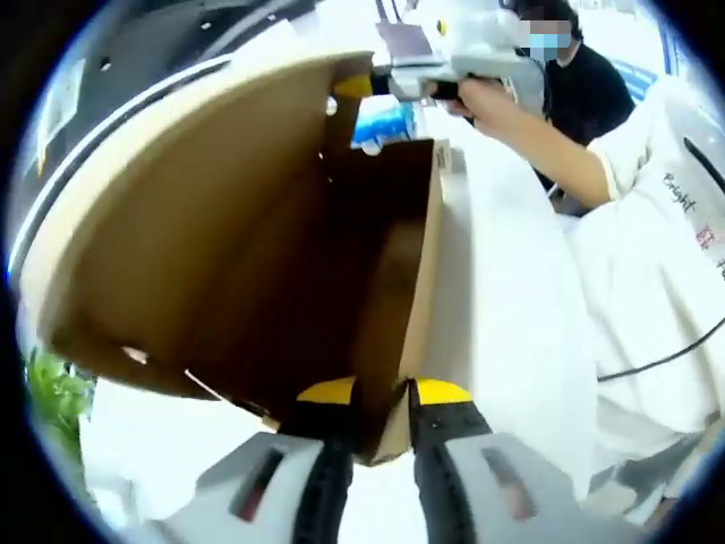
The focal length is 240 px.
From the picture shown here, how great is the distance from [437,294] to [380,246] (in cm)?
9.2

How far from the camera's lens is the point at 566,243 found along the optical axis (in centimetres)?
21.7

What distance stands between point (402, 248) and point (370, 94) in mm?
173

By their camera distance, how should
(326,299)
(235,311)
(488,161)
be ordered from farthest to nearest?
(488,161) → (326,299) → (235,311)

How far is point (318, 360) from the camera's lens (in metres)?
0.199

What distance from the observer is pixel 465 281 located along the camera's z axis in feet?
0.740

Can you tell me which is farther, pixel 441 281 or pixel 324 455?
pixel 441 281

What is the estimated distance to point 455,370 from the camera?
6.95 inches

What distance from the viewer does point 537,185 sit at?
286 mm

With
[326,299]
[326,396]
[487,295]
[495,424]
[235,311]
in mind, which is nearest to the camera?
[326,396]

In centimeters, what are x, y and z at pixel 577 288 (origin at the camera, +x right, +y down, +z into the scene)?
(20.3, 1.4, 18.2)

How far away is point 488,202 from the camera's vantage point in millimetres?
287

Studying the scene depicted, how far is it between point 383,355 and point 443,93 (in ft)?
0.861

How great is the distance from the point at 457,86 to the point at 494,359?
25.8 cm

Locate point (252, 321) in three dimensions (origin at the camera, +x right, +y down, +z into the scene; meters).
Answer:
(-0.113, 0.042, 0.189)

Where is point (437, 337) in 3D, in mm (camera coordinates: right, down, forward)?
(51, 54, 199)

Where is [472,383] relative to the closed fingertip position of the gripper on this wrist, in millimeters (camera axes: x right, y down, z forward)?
(77, 36, 41)

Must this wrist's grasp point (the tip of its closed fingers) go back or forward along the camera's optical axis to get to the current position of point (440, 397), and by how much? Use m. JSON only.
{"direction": "back", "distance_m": 0.038}

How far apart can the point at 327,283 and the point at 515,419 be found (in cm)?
22.5

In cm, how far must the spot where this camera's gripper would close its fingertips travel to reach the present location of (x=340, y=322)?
10.9

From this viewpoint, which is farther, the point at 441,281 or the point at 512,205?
the point at 512,205

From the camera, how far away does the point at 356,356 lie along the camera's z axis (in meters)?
0.204

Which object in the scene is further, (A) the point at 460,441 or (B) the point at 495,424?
(B) the point at 495,424

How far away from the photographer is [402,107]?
0.300m

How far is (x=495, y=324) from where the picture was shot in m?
0.190

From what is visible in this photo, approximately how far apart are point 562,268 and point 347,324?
0.235 m

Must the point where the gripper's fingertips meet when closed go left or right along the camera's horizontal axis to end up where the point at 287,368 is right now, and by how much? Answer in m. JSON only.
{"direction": "left", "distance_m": 0.079}
